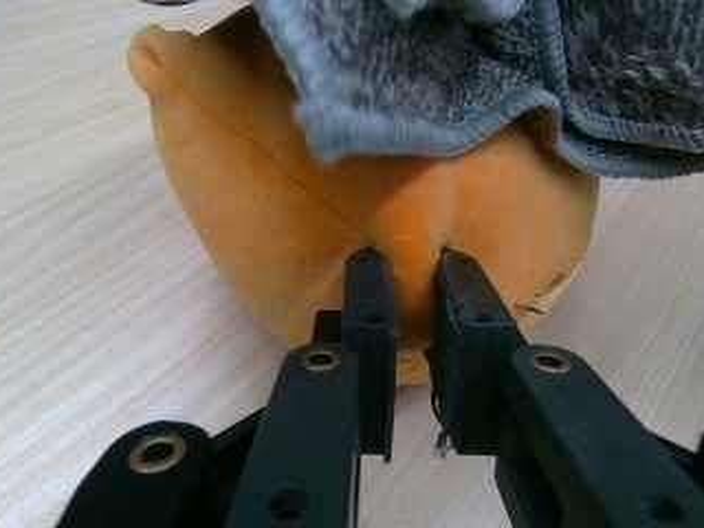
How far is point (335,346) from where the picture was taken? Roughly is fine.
Looks like 8 cm.
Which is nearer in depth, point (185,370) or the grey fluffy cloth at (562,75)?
Looks like the grey fluffy cloth at (562,75).
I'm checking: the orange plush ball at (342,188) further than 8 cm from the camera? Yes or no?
Yes
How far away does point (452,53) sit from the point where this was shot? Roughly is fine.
I'd estimate 11 cm.
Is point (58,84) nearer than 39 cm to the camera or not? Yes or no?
Yes
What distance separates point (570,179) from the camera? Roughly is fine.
Estimated at 13 cm.
